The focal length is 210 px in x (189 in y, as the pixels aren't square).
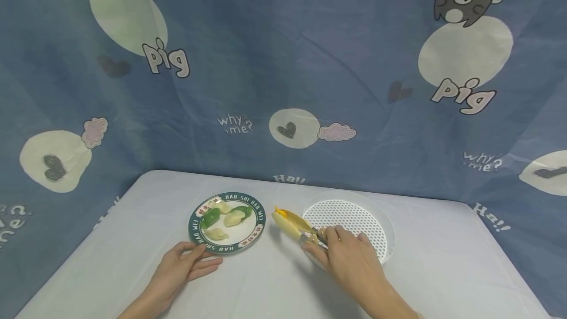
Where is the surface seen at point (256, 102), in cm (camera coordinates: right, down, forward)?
(-7.9, -14.2, 48.3)

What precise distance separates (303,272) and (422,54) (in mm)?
543

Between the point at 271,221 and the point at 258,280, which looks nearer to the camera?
the point at 258,280

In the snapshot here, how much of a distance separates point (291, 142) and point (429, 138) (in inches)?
13.32

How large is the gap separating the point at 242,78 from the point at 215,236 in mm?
384

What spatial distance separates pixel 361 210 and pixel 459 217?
0.891 ft

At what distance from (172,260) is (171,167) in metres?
0.362

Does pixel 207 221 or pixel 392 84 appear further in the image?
pixel 207 221

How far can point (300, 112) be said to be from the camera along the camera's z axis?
48.9cm

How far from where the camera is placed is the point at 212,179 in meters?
0.654

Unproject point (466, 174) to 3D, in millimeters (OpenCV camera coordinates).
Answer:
(447, 44, 546)

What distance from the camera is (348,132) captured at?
1.714ft

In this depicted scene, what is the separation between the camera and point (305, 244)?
40.5cm

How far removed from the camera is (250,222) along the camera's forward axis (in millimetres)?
533

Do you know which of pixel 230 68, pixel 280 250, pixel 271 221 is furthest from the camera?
pixel 271 221

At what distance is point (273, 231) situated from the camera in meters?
0.526

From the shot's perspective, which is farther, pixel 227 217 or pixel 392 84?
pixel 227 217

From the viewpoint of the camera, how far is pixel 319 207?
0.587 m

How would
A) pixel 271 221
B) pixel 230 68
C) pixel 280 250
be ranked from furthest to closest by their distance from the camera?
1. pixel 271 221
2. pixel 280 250
3. pixel 230 68

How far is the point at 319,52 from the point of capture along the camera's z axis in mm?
397

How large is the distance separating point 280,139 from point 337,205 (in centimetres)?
26.1

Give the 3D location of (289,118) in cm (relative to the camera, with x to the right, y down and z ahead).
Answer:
(-0.3, -10.5, 50.3)

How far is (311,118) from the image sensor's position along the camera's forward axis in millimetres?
497
